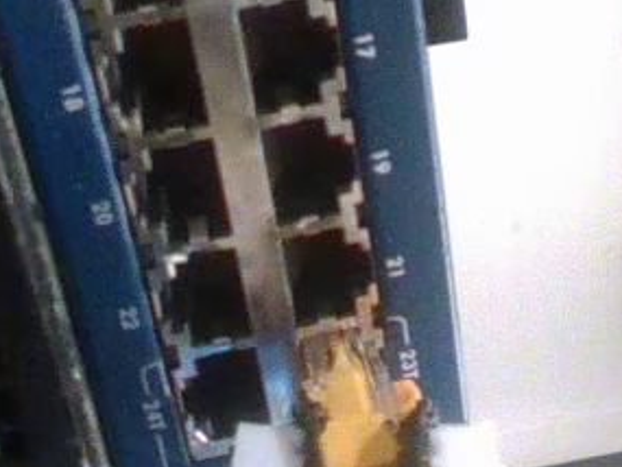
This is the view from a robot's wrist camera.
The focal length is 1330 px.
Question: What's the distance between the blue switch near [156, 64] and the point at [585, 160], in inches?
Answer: 154.4 in

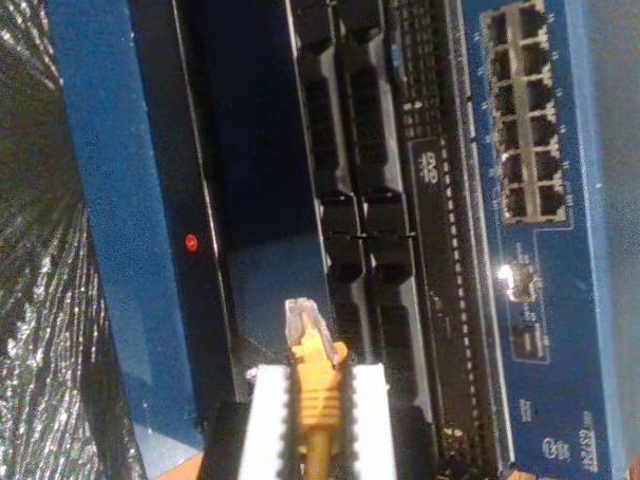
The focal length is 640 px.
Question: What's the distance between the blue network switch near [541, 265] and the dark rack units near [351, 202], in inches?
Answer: 3.6 in

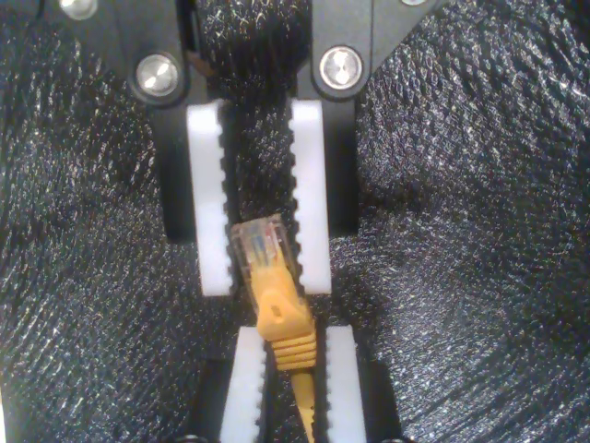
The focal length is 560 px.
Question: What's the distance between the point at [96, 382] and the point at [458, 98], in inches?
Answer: 12.8 in

